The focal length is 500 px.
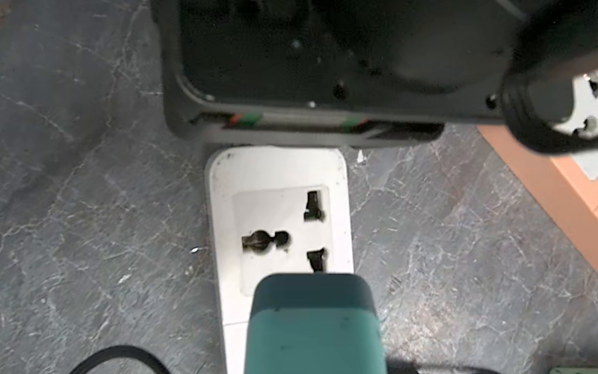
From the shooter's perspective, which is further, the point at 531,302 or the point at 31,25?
the point at 531,302

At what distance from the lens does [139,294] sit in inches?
7.61

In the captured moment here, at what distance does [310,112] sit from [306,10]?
18 mm

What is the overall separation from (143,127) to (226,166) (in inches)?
1.45

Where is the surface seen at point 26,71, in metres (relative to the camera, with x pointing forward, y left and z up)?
(0.184, 0.097, 0.038)

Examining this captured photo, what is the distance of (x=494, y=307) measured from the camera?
227 millimetres

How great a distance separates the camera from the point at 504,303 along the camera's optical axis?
22.8 centimetres

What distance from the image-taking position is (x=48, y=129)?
18.6 cm

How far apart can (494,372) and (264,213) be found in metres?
0.132

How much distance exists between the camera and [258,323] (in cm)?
9.5

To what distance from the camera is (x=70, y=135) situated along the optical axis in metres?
0.187

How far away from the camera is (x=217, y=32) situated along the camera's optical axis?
0.087 metres

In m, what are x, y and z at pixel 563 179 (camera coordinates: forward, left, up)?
(0.202, -0.108, 0.002)

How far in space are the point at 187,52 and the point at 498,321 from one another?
198 mm

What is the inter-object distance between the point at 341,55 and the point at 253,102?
0.80 inches

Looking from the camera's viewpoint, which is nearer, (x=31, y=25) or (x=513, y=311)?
(x=31, y=25)

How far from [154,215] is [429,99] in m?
0.125

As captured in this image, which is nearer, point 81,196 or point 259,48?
point 259,48

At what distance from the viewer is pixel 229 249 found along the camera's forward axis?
0.184 m

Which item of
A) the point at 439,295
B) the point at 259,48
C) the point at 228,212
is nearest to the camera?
the point at 259,48

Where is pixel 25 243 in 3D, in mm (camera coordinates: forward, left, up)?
(185, 99, -20)

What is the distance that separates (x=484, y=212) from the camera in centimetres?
22.5

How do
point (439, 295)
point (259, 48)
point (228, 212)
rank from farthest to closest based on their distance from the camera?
1. point (439, 295)
2. point (228, 212)
3. point (259, 48)
